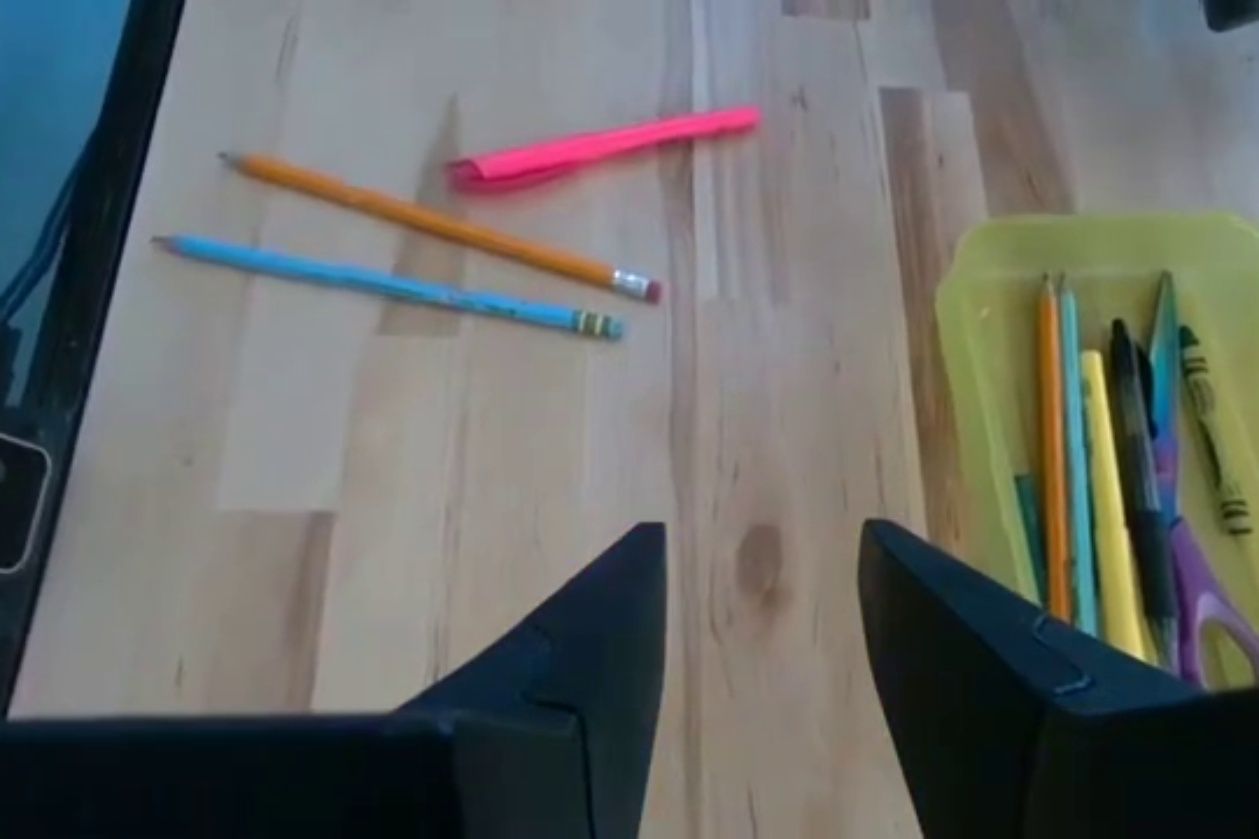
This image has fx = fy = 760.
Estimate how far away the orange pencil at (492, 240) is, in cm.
31.4
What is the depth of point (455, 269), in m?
0.305
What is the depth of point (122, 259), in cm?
29.4
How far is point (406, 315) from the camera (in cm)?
29.7
